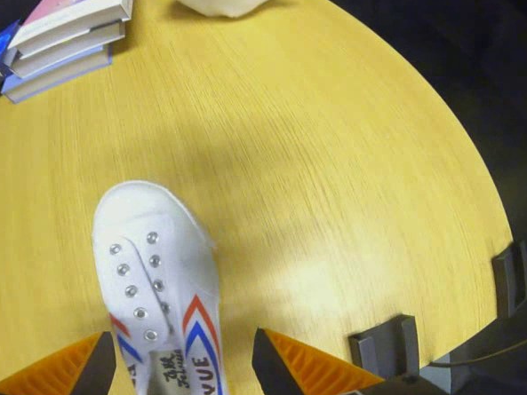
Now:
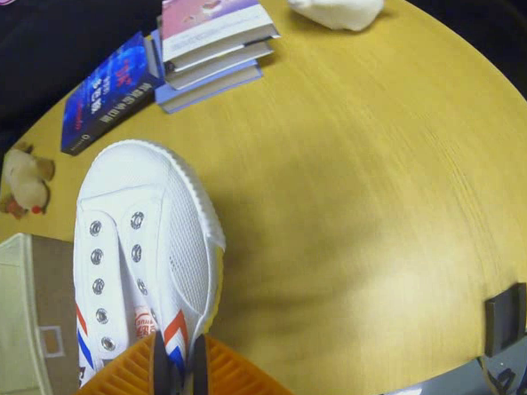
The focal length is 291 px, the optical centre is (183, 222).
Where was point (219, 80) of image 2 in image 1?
[62, 67]
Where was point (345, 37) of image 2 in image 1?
[217, 24]
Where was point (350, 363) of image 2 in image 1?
hidden
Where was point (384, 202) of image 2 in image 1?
[207, 206]
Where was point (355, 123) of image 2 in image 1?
[191, 114]
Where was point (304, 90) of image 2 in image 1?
[145, 79]
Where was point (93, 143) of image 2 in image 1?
out of view
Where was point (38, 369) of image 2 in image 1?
out of view
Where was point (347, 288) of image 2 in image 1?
hidden
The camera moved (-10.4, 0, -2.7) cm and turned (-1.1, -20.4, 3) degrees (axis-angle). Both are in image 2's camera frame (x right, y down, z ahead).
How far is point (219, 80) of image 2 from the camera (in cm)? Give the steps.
Same point in image 1: (62, 67)
Lens distortion: too large to triangulate
Depth: about 36.2 cm
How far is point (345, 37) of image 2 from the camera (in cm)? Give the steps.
Same point in image 1: (217, 24)
Lens distortion: too large to triangulate
Depth: about 29.2 cm
